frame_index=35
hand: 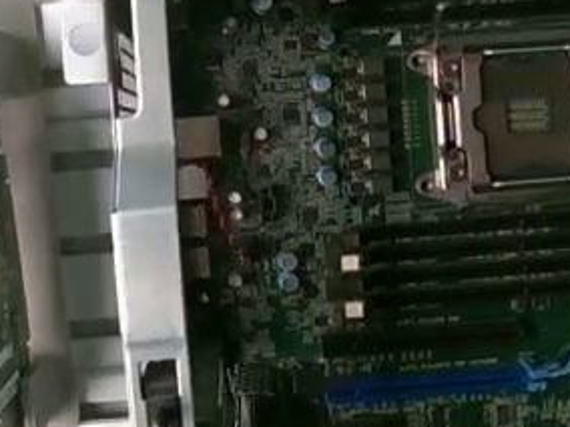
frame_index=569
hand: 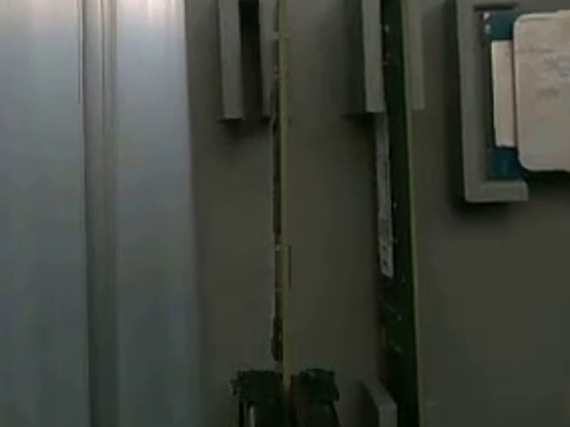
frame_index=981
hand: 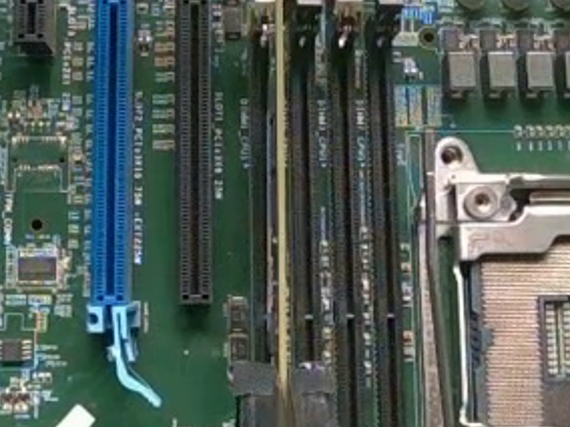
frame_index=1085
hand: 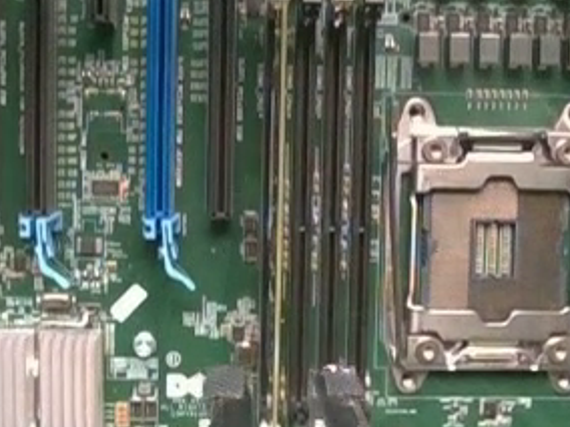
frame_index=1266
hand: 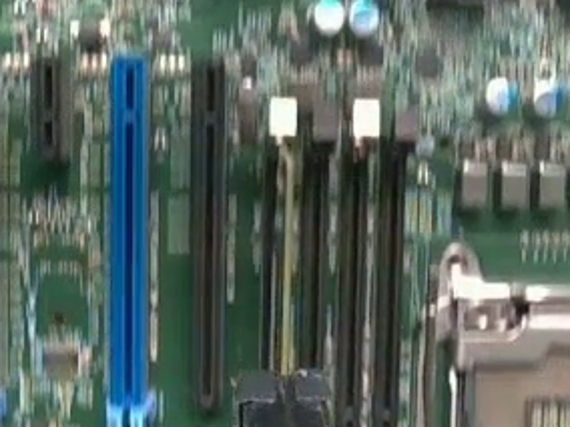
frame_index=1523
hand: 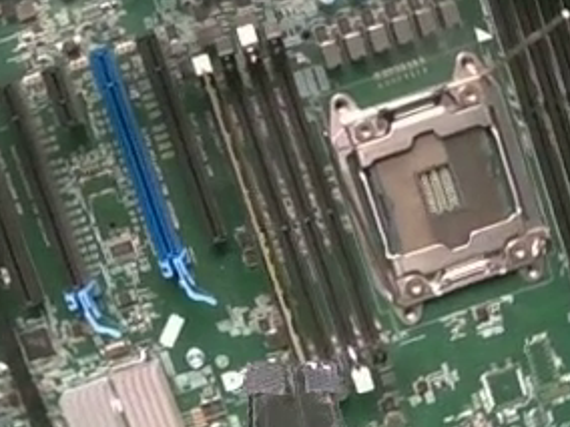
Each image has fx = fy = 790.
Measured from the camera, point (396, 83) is 33 cm away.
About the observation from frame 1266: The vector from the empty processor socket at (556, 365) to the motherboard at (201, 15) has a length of 13 cm.
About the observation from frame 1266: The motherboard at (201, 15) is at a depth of 20 cm.
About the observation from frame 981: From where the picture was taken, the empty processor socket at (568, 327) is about 21 cm away.
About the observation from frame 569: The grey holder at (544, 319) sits 23 cm from the camera.
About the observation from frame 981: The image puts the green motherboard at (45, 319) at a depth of 20 cm.
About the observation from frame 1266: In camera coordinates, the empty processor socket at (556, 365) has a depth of 22 cm.
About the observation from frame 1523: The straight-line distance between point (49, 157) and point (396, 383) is 18 cm.
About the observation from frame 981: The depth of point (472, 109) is 21 cm.
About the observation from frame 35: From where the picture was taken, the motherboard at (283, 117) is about 35 cm away.
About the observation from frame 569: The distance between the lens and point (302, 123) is 22 cm.
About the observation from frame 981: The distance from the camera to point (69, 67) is 20 cm.
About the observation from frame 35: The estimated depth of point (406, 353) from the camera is 37 cm.
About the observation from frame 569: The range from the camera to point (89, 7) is 22 cm.
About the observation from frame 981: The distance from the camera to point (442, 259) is 21 cm.
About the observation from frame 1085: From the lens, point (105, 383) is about 28 cm away.
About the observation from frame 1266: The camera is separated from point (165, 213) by 21 cm.
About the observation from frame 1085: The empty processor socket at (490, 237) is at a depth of 28 cm.
